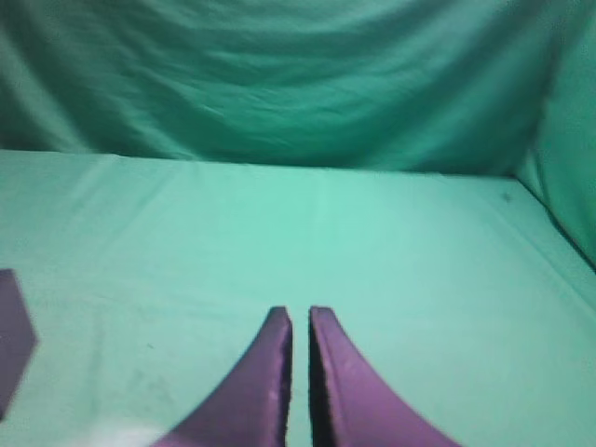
which farther point x=195, y=121 vs the cube groove at x=14, y=339 ... point x=195, y=121
distance camera to point x=322, y=205 ... 614 mm
measured depth of point x=538, y=176 ... 619 mm
